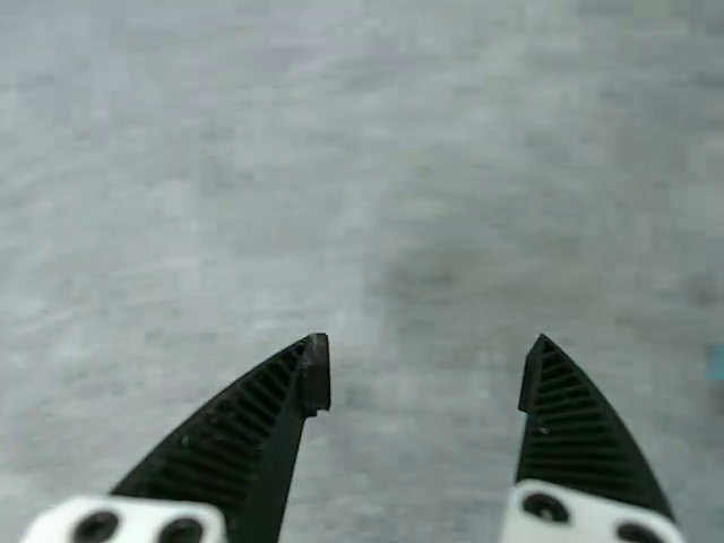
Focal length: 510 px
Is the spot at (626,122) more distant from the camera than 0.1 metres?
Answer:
yes
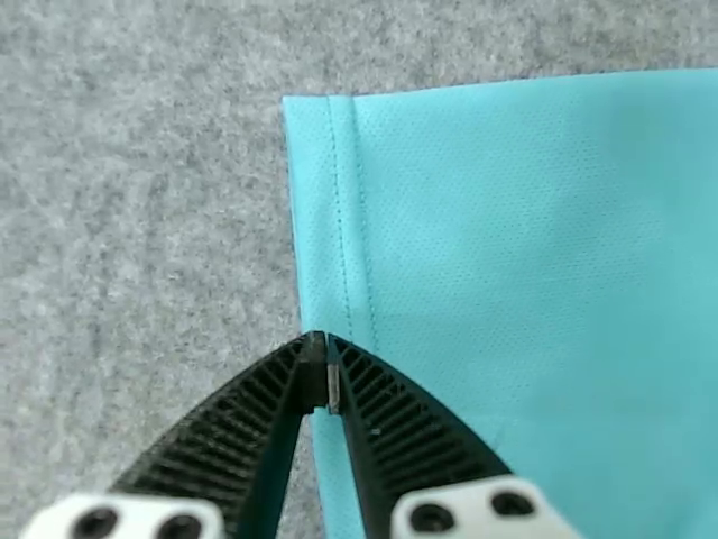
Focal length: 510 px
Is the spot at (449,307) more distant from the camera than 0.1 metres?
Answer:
yes
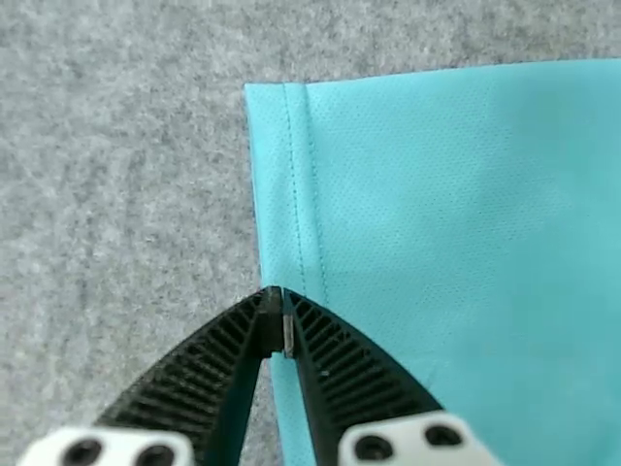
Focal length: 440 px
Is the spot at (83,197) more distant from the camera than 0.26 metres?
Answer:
no
